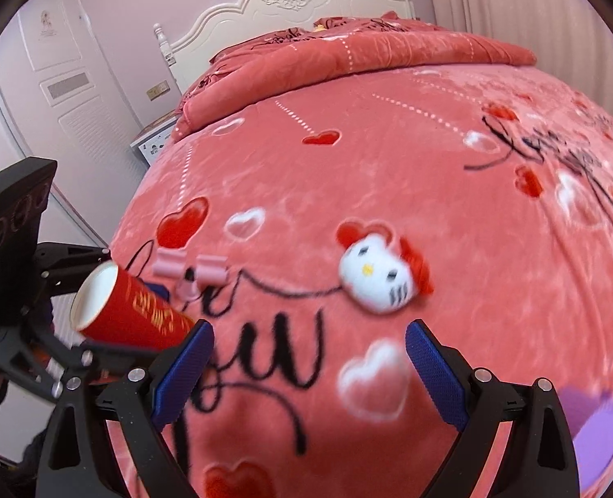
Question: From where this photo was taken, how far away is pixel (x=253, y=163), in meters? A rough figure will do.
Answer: ~0.35 meters.

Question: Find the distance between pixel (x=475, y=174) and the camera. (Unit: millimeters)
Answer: ~229 millimeters.

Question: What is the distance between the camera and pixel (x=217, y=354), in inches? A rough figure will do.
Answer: ~7 inches.

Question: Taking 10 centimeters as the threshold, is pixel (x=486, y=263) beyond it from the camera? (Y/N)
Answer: Y.

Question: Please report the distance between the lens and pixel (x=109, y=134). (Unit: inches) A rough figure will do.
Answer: ~41 inches.

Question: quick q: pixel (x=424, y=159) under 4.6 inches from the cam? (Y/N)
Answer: N.

